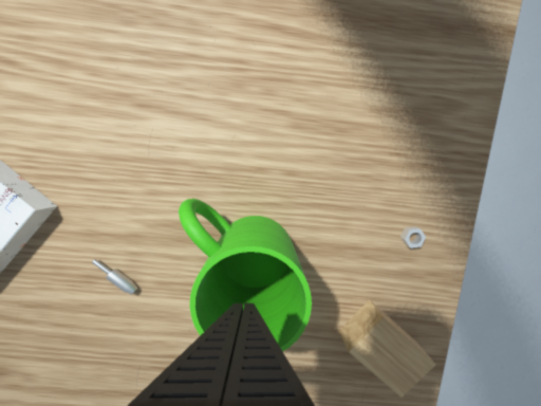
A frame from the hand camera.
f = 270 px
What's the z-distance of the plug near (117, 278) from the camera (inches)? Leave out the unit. 9.2
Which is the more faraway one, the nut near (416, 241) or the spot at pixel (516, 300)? spot at pixel (516, 300)
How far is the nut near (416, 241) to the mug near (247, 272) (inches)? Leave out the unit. 6.0
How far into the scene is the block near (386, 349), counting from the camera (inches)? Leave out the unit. 8.9
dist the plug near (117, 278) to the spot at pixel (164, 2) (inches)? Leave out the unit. 8.9
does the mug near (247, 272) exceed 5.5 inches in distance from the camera yep
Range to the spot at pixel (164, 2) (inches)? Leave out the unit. 8.4
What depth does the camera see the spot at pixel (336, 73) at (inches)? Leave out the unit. 8.9
